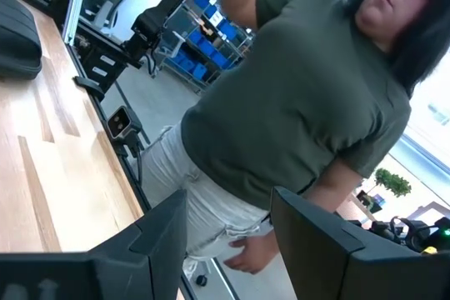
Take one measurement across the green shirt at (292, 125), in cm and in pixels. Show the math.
True size ≈ 39.2 cm
Edges: (245, 200), (355, 26)
Apparent size = √((355 − 245)² + (200 − 26)²) = 206 px
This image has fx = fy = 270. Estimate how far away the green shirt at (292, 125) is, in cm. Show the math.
Depth = focal length × true size ÷ apparent size = 270 × 39.2 ÷ 206 = 51.4 cm
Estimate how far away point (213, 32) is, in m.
3.40
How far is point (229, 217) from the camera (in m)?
0.54
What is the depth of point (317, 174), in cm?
52.4
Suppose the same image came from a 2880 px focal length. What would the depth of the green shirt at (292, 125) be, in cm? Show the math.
Depth = focal length × true size ÷ apparent size = 2880 × 39.2 ÷ 206 = 548.0 cm
